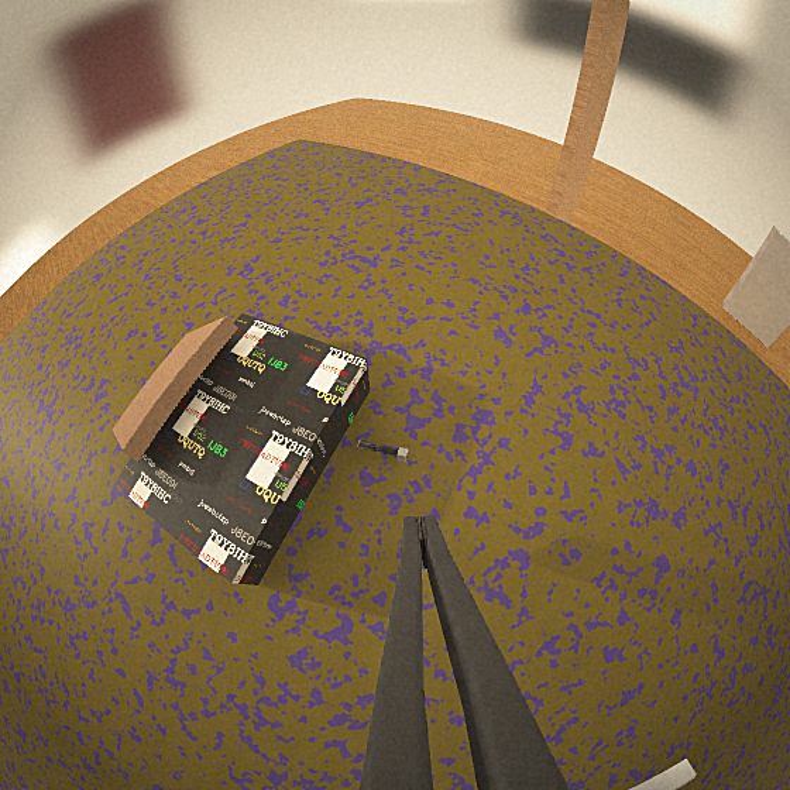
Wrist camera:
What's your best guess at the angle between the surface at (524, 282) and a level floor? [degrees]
0
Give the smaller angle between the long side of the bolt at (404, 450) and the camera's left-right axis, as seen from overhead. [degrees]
15
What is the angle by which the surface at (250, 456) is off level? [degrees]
0
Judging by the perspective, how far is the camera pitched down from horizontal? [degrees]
59
